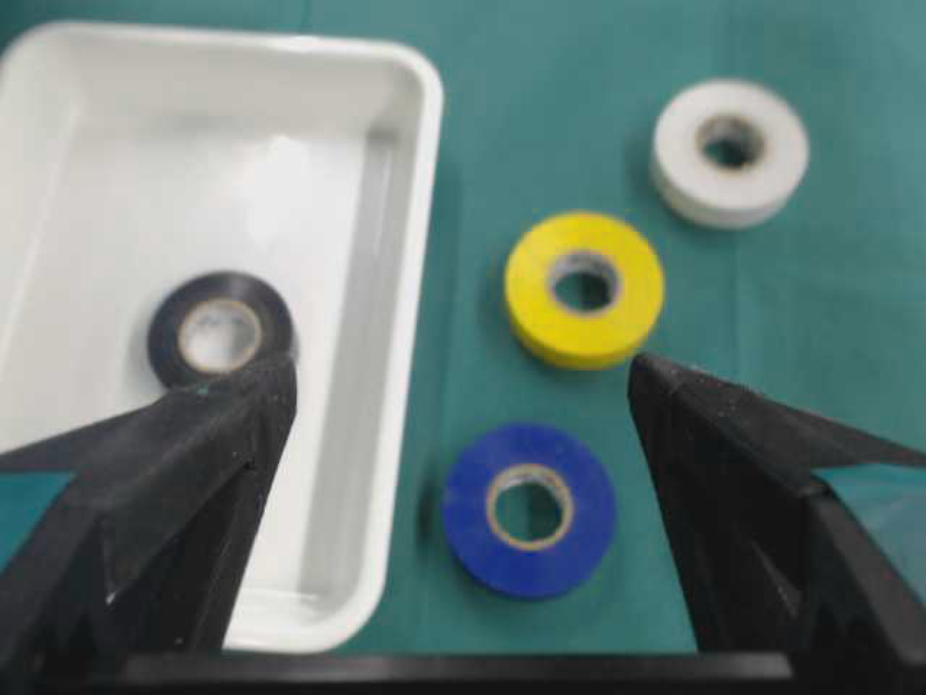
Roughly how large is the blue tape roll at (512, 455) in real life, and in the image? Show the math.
True size: about 7.3 cm
Edge pixels: (453, 469), (604, 552)
Size in pixels = sqrt((604 - 453)^2 + (552 - 469)^2) = 172 px
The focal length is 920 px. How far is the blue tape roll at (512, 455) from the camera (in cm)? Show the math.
Depth = focal length * true size / size in pixels = 920 * 7.3 / 172 = 39.0 cm
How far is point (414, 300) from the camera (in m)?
0.41
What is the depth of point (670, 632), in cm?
39.2
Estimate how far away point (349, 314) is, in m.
0.45
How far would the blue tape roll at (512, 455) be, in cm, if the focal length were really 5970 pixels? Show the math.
Depth = focal length * true size / size in pixels = 5970 * 7.3 / 172 = 253.4 cm
